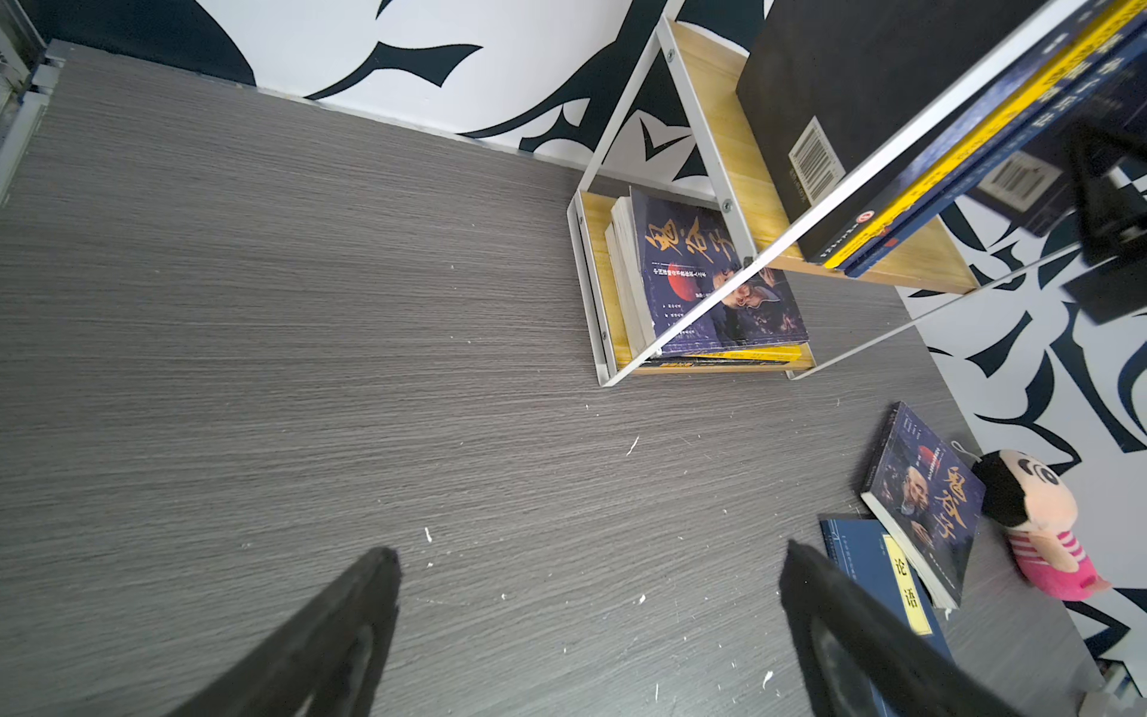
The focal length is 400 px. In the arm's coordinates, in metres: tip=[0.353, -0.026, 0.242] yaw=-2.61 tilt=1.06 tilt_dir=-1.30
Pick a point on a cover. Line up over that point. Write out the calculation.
Cover: pixel (690, 260)
Spot straight below the gripper: (449, 591)
Error right in the image ~ 0.174 m
Error up in the image ~ 0.262 m
Image right, in the arm's axes = (cos(yaw), sin(yaw)) = (cos(-2.61), sin(-2.61)) = (-0.862, -0.507)
Image up, in the arm's axes = (-sin(yaw), cos(yaw)) = (0.507, -0.862)
Move = error right * image right + error up * image up = 0.174 * (-0.862, -0.507) + 0.262 * (0.507, -0.862) = (-0.017, -0.314) m
Goal = tip + move = (0.353, -0.026) + (-0.017, -0.314) = (0.336, -0.340) m
Length of the move = sqrt((-0.017)**2 + (-0.314)**2) = 0.314 m
Lined up before moving (within 0.02 m)? 0.314 >= 0.02, so no
